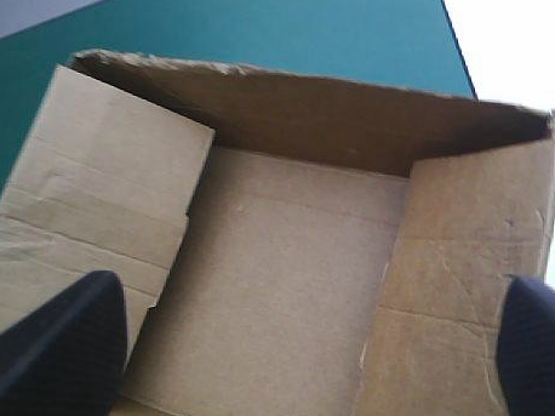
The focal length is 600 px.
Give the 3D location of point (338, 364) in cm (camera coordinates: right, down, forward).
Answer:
(3.7, 9.3, 36.7)

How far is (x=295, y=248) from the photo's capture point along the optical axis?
39.8 cm

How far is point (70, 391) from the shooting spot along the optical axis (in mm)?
102

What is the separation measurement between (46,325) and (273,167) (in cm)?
32.7

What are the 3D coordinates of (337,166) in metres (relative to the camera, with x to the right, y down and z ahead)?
(0.041, -0.028, 0.402)

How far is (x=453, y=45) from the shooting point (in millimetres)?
403

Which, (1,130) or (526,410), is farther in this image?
(1,130)

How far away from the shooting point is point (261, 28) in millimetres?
465

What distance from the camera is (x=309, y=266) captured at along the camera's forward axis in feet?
1.282

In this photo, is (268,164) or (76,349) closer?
(76,349)

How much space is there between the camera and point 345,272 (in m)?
0.382

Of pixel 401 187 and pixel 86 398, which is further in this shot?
pixel 401 187

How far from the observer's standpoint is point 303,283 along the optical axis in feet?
1.277

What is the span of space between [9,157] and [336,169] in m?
0.288

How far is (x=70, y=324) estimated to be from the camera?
100 mm

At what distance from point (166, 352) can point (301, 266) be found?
10.5cm

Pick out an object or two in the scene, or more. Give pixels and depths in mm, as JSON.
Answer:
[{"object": "tray", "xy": [282, 261], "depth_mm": 401}]

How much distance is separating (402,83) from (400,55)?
0.076ft
